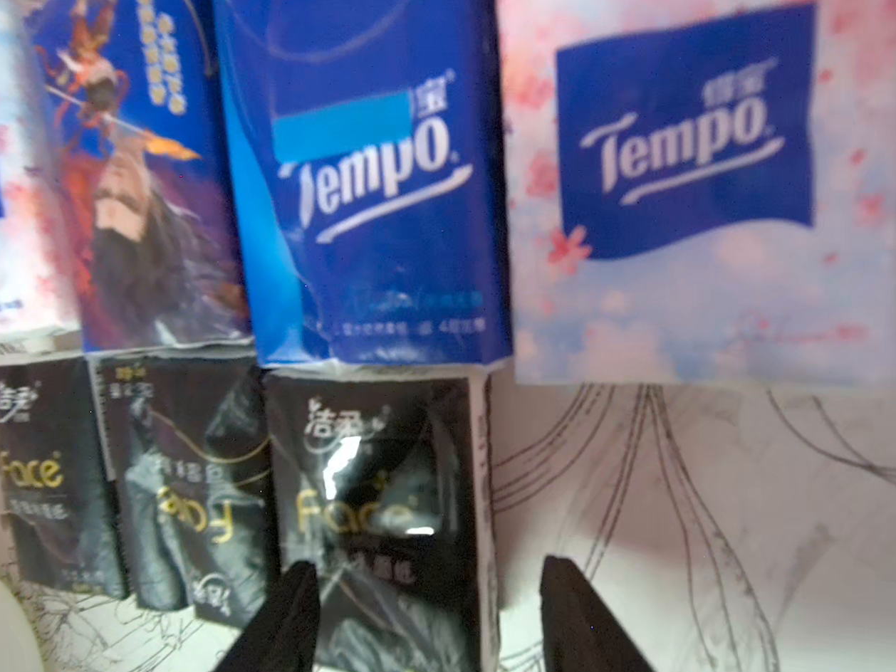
> Left/right offset of the end black Face packet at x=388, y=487 with respect to the end effector? Use cm.
left 0.9 centimetres
> How far in front of the tool tip does the end black Face packet sit along the approach axis, ignoring sideways offset? Use cm.
0.8 centimetres
> Am I supposed to move up or down in my camera frame to point at the end black Face packet?
up
